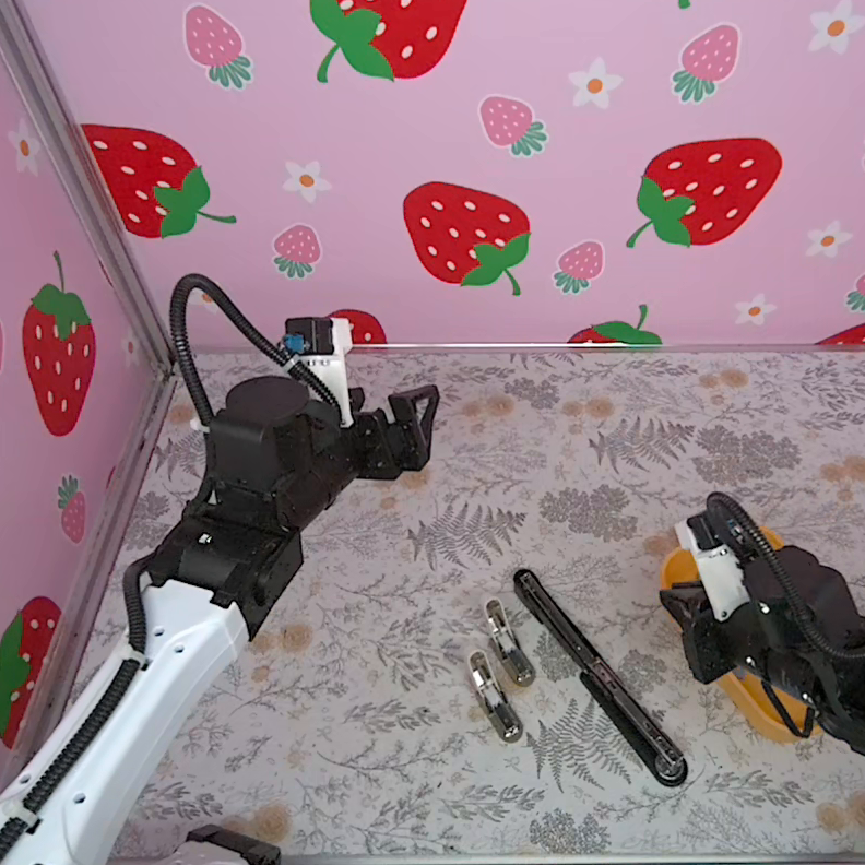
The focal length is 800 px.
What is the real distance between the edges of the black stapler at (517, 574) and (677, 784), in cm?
28.5
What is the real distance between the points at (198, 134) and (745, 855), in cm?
102.8
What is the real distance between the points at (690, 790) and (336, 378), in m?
0.564
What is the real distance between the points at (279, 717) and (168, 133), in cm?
71.5
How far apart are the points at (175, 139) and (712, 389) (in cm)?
81.3
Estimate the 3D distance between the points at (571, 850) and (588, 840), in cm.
2.1
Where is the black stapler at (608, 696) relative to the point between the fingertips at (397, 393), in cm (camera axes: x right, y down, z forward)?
21.7, 32.6, 11.6
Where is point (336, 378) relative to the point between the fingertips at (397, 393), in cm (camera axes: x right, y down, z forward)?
-3.6, -0.8, -10.0
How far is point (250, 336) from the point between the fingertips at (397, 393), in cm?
17.7
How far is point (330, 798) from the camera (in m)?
0.831
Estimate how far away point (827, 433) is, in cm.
113.9
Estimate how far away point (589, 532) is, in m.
1.034
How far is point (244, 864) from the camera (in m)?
0.641
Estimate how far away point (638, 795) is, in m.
0.832
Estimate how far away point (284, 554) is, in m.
0.562
